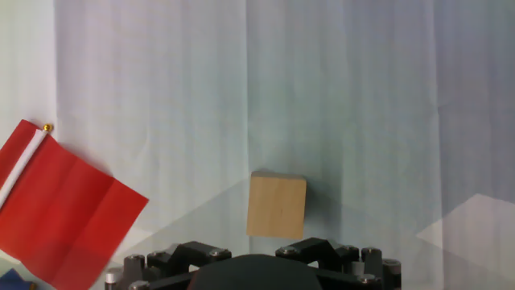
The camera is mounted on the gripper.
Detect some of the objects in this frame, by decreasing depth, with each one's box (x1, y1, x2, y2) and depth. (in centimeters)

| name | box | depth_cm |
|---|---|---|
| red flag | [0, 120, 148, 290] | 41.8 |
| wooden block | [247, 172, 307, 239] | 36.8 |

